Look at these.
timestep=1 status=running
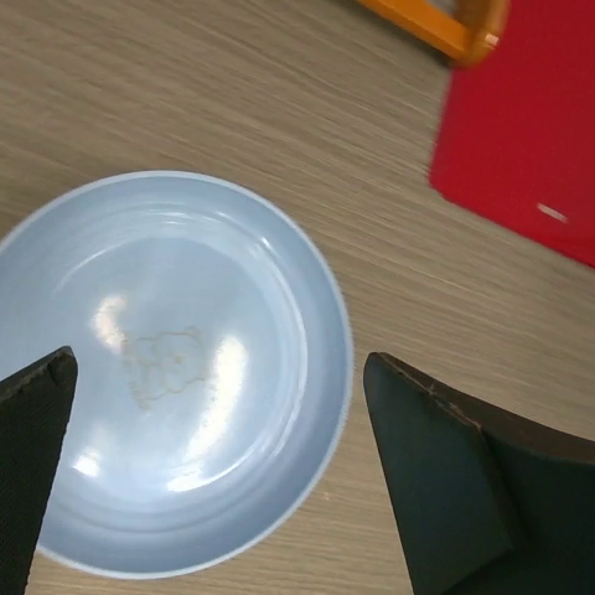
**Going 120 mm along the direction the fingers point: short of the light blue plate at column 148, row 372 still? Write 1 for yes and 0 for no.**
0

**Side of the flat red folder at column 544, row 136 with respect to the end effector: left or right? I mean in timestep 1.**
right

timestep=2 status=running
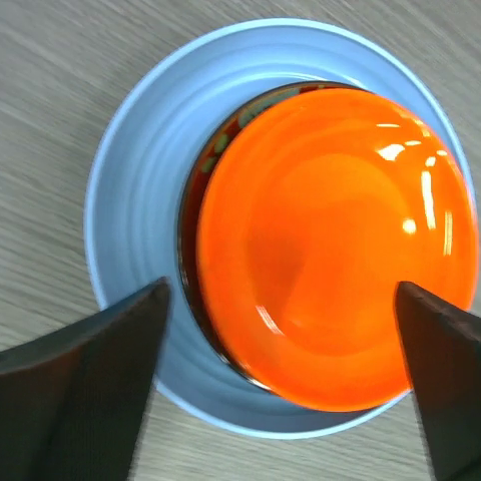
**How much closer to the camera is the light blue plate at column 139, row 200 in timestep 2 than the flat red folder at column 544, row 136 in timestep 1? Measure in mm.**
193 mm

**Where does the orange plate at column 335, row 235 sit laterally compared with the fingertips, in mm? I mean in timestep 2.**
right: 23 mm

